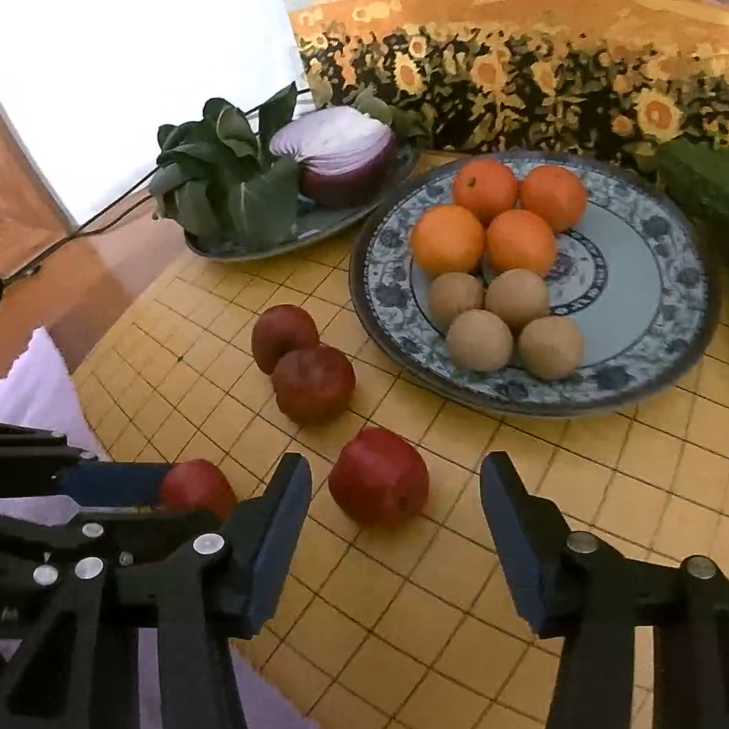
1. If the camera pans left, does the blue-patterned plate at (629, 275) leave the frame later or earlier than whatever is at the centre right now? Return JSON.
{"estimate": "earlier"}
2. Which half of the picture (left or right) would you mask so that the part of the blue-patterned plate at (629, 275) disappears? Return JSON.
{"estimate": "right"}
